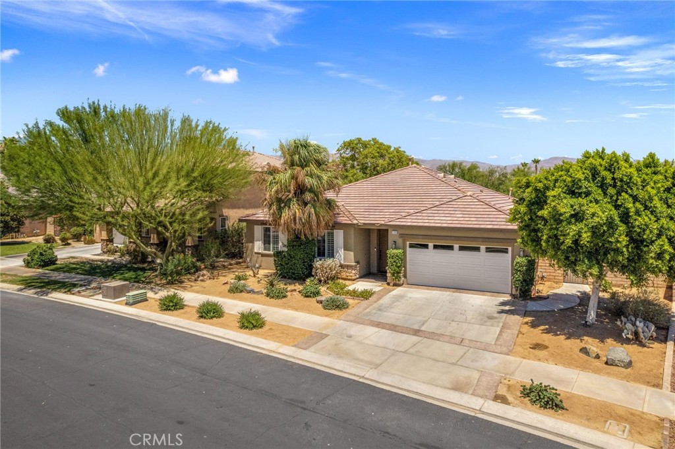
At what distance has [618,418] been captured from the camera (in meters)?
8.67

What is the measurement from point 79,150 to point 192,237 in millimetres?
9549

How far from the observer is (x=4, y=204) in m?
27.4

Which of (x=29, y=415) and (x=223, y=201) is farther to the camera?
(x=223, y=201)

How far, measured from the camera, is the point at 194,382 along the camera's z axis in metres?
10.4

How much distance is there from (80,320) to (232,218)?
43.1 ft

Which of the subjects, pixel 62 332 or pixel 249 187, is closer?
pixel 62 332

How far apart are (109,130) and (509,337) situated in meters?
19.2

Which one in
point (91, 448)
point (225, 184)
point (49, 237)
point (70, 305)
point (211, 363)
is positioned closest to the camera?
point (91, 448)

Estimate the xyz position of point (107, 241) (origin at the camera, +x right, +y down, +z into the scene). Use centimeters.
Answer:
(-1744, 127, 3186)

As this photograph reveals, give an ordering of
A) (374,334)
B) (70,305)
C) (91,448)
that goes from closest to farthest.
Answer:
(91,448) → (374,334) → (70,305)

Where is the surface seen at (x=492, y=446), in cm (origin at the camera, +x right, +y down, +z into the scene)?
(286, 411, 777)

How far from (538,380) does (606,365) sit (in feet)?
7.33

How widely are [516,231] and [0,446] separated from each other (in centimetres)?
1683

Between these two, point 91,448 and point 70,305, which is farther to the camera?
point 70,305

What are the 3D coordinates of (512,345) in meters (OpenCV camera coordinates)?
(5.26, 3.64, 12.66)

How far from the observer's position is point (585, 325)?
545 inches

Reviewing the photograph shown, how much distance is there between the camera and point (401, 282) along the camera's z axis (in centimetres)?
1989

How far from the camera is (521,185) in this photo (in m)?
14.5

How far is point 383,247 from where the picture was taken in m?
22.8

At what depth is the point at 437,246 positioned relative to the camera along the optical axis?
19250 mm

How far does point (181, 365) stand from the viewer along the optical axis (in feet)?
37.6

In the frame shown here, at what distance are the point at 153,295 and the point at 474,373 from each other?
48.8 ft
